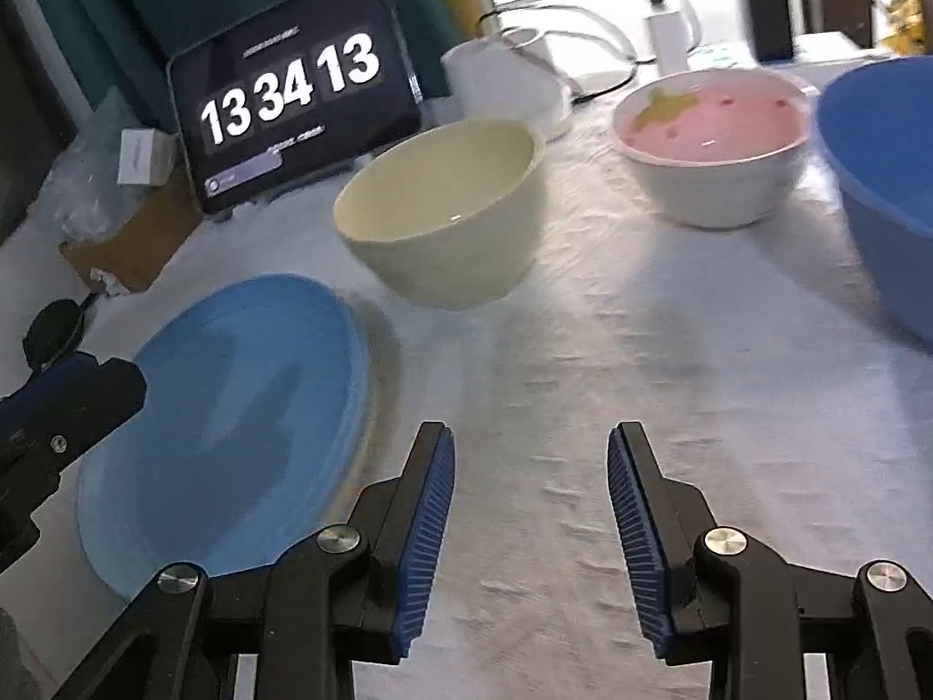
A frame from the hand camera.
grip width for the cream bowl at (450, 177):
3.9 inches
range the deep blue bowl at (930, 142) to the large blue plate at (242, 443):
15.4 inches
depth reading for the deep blue bowl at (930, 142):
8.5 inches
the cream bowl at (450, 177) depth estimate:
13.1 inches
